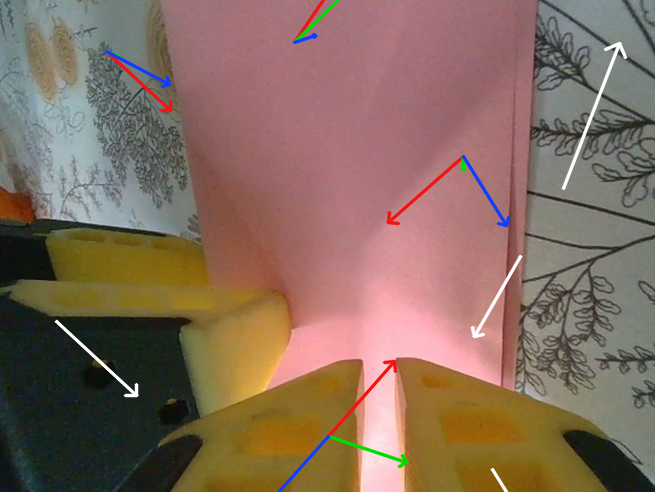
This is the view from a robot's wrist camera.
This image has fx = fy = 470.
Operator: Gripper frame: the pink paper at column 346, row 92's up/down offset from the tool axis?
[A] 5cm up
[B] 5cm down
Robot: A
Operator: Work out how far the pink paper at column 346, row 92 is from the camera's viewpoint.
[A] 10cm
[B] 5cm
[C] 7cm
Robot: A
